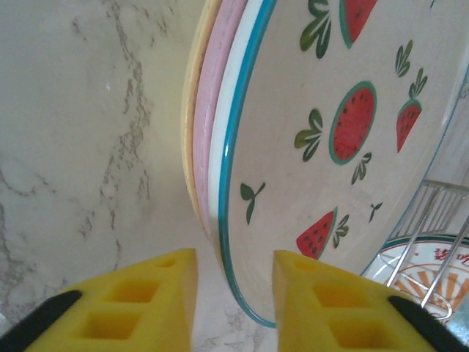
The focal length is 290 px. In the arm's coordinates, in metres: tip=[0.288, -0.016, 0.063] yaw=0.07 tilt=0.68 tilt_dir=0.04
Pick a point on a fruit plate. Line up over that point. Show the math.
Fruit plate: at (321, 150)
Going straight down, the gripper lands at: (163, 193)
Error right in the image ≈ 0.057 m
Error up in the image ≈ 0.019 m
Image right, in the arm's axes = (cos(yaw), sin(yaw)) = (cos(0.07), sin(0.07)) = (0.998, 0.070)
Image up, in the arm's axes = (-sin(yaw), cos(yaw)) = (-0.070, 0.998)
Move = error right × image right + error up × image up = 0.057 × (0.998, 0.070) + 0.019 × (-0.070, 0.998) = (0.056, 0.023) m
Target = tip + move = (0.288, -0.016) + (0.056, 0.023) = (0.344, 0.007) m
Length of the move = √(0.056² + 0.023²) = 0.061 m
Lined up before the move (within 0.02 m)? 0.061 ≥ 0.02, so no
